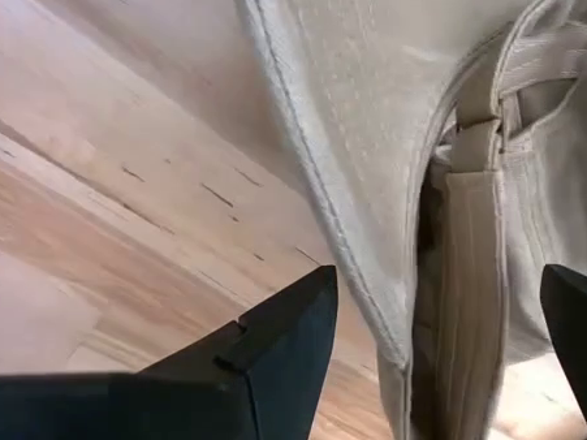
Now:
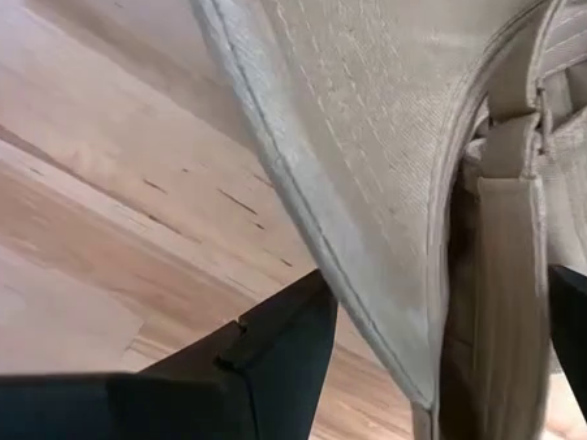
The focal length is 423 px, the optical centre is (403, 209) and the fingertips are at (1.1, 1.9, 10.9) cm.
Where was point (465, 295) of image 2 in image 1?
[429, 281]
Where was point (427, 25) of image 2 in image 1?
[411, 41]
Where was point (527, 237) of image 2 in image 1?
[491, 225]
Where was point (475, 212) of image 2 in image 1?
[442, 206]
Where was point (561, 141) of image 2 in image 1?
[514, 150]
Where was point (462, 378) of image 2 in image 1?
[427, 359]
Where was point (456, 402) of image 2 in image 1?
[421, 382]
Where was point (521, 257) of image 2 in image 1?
[485, 244]
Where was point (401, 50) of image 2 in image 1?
[390, 58]
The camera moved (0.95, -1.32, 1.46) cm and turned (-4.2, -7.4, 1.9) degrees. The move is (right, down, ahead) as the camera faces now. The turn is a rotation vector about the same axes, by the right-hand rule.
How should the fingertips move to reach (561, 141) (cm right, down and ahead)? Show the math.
Match in image 1: (514, 150)
Lens distortion: small
With the camera's turn undone = (514, 150) rotated by (4.2, 7.4, -1.9) degrees = (574, 110)
Disparity in y = 110 - 141 = -31 px
Pixels from centre = 110 - 209 = -99 px
Depth = (focal length × move down - pixels from centre × move ahead) / disparity = (423 × (-1.32) - (-99) × 1.46) / (-31) = (-558.36 - (-144.54)) / (-31) = -413.82 / (-31) = 13.3 cm
Right of the camera = (x - centre x) × depth / focal length = (561 - 403) × 13.3 / 423 = 5.0 cm
Down from the camera = (y - centre y) × depth / focal length = (141 - 209) × 13.3 / 423 = -2.1 cm
Offset = (right, down, depth) - fingertips = (5.0, -2.1, 13.3) - (1.1, 1.9, 10.9) = (3.9, -4.0, 2.4) cm
Between the fingers? no
